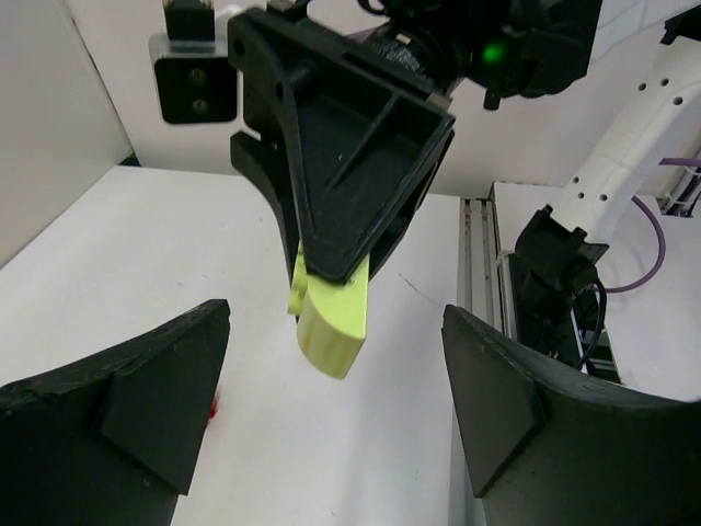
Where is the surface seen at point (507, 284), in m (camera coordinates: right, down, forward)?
(0.223, 0.025, 0.609)

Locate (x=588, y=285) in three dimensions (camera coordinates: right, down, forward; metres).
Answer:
(0.270, 0.021, 0.485)

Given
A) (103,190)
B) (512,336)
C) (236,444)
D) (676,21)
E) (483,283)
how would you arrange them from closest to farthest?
(676,21), (236,444), (512,336), (483,283), (103,190)

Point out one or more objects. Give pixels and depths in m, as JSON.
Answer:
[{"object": "green lego", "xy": [334, 323], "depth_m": 0.129}]

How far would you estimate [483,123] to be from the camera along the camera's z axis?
0.716 meters

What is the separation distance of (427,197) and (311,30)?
616mm

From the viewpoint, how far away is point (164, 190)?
813 mm

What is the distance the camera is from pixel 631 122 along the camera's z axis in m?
0.405

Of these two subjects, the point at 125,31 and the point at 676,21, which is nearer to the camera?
the point at 676,21

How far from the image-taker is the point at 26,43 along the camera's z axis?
65.3cm

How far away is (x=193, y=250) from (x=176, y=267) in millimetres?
43

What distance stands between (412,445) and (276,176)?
356 millimetres

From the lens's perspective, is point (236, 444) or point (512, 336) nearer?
point (236, 444)

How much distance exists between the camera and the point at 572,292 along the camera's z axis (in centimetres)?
49.1

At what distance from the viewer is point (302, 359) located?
1.751 ft

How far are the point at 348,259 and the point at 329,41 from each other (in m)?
0.098

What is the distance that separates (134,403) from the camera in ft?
0.282

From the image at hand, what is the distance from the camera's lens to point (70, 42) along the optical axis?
0.725 m
